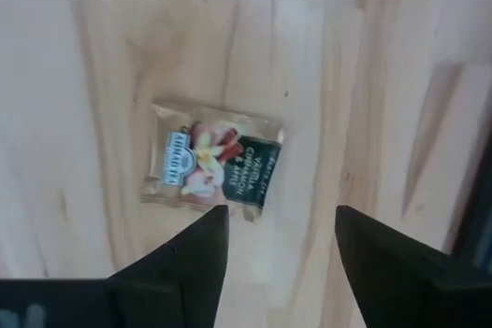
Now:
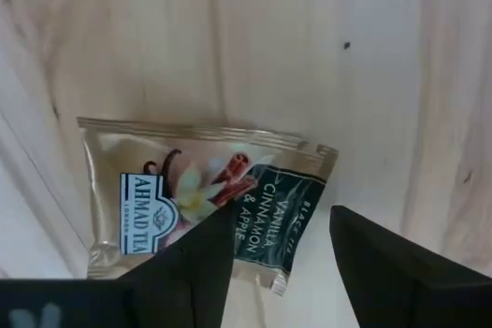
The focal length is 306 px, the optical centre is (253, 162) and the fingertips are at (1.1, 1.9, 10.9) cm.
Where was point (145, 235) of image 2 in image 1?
[176, 172]
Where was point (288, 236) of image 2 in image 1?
[262, 182]
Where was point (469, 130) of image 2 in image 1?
[346, 148]
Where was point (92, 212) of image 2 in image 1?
[148, 151]
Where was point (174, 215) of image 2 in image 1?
[193, 161]
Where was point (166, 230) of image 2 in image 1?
[187, 171]
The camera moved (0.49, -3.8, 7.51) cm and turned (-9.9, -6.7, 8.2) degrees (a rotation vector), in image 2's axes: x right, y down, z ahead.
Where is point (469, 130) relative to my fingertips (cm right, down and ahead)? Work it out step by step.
In image 1: (346, 148)
Lens distortion: small
Without the rotation = (346, 148) rotated by (9.9, 6.7, -8.2) degrees = (383, 75)
Shift in x = 383 - 469 = -86 px
Pixels from centre = 383 - 253 = 130 px
Depth = (focal length * move right - pixels from centre * move ahead) / shift = (306 * 0.49 - 130 * 7.51) / (-86) = (149.94 - 976.3) / (-86) = -826.36 / (-86) = 9.6 cm
Right of the camera = (x - centre x) * depth / focal length = (469 - 253) * 9.6 / 306 = 6.8 cm
Down from the camera = (y - centre y) * depth / focal length = (130 - 162) * 9.6 / 306 = -1.0 cm
From the fingertips = (right, down, depth) - fingertips = (6.8, -1.0, 9.6) - (1.1, 1.9, 10.9) = (5.7, -2.9, -1.3) cm
If I closed now, would that point be between the fingertips? no
